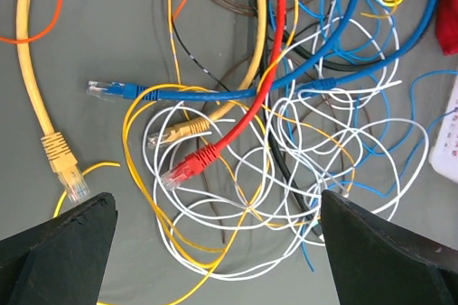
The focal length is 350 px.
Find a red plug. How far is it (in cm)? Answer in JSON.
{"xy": [194, 163], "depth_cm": 24.2}
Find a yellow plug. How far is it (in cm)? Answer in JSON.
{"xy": [61, 159], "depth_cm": 21.1}
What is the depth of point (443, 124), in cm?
40.9
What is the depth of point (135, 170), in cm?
23.9
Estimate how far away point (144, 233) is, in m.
0.25
